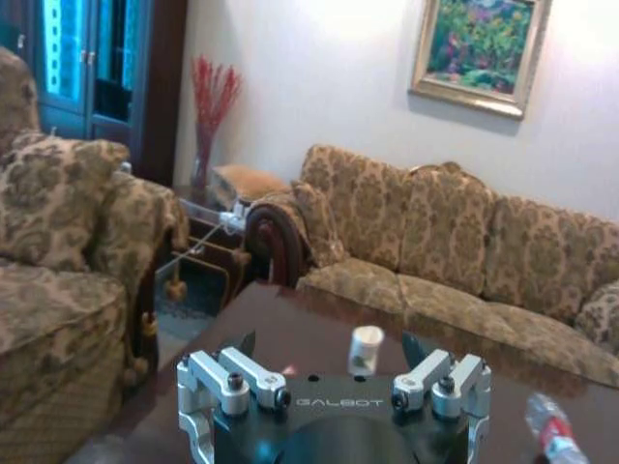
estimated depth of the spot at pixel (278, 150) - 2.43 m
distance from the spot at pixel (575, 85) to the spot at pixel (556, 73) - 0.13 m
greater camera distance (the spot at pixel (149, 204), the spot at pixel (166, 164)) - The spot at pixel (166, 164)
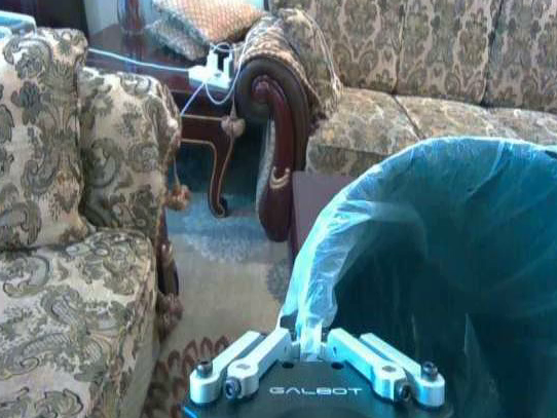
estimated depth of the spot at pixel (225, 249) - 1.49 m
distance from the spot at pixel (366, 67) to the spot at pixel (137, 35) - 1.25 m
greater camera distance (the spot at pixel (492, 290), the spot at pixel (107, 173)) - The spot at pixel (107, 173)
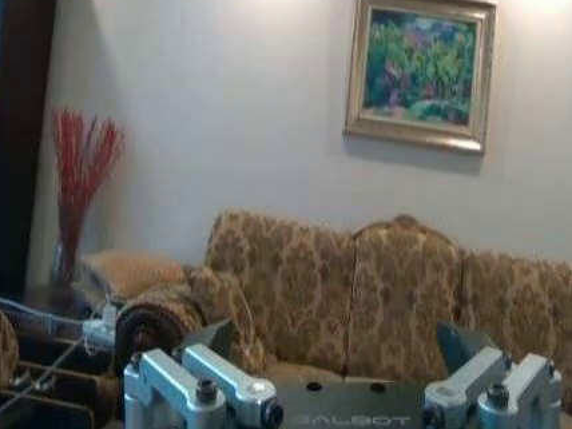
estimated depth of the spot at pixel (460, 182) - 2.32 m
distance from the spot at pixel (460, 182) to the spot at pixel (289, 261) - 1.01 m
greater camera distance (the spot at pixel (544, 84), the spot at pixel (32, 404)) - The spot at pixel (544, 84)
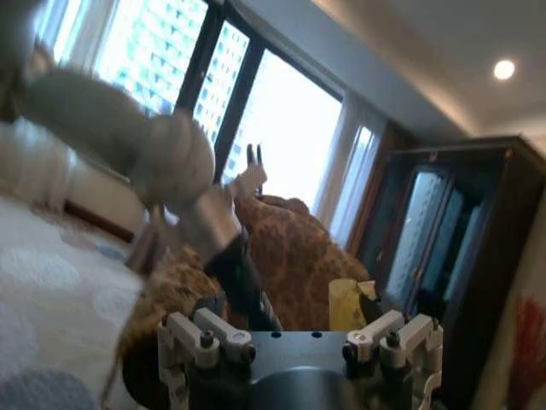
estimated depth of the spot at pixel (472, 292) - 1.91 m
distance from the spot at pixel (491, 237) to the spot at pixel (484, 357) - 0.66 m
